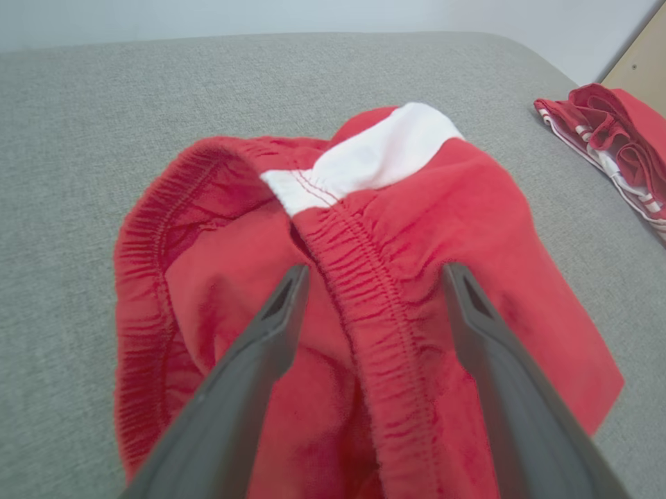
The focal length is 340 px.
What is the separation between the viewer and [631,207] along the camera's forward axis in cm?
27.0

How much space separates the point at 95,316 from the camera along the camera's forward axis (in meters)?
0.14

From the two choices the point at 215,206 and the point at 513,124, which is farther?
the point at 513,124

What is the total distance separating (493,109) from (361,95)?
0.447ft

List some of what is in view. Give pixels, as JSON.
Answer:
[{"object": "shorts", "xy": [482, 229]}]

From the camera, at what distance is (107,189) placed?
17.4 centimetres

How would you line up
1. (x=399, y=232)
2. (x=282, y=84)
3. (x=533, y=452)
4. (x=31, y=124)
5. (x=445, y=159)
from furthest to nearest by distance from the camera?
(x=282, y=84) → (x=31, y=124) → (x=445, y=159) → (x=399, y=232) → (x=533, y=452)

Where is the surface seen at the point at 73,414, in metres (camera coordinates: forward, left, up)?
(0.120, 0.089, -0.057)

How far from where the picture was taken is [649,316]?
0.686ft

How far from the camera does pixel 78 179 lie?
0.572 ft

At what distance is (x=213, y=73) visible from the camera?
0.25 metres

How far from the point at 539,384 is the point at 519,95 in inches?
15.18

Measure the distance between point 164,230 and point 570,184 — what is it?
300 millimetres

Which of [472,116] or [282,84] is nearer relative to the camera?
[282,84]

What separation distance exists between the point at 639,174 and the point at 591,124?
0.201 ft

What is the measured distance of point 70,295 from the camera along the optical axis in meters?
0.14

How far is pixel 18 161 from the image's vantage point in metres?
0.17

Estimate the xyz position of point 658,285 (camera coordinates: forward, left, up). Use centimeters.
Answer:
(22.8, -25.7, -2.8)
